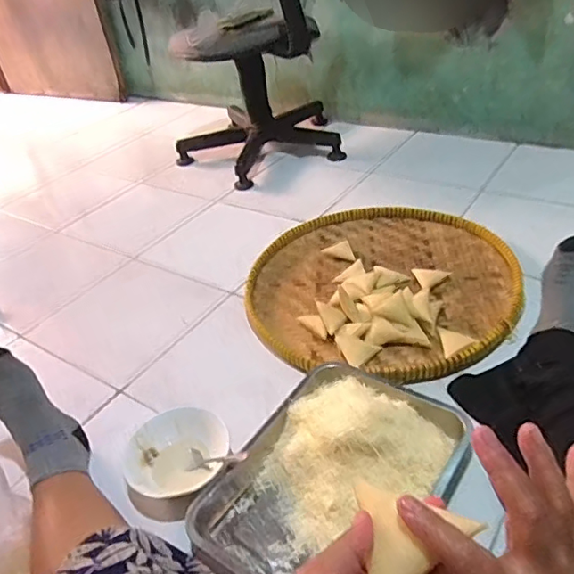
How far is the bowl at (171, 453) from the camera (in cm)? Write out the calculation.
Endpoints: (124, 452), (228, 452)
Actual span ≈ 14.8 cm
Apparent span = 228 − 124 = 104 px
Focal length ≈ 530 px
Depth = focal length × actual span / apparent span = 530 × 14.8 / 104 = 75.4 cm
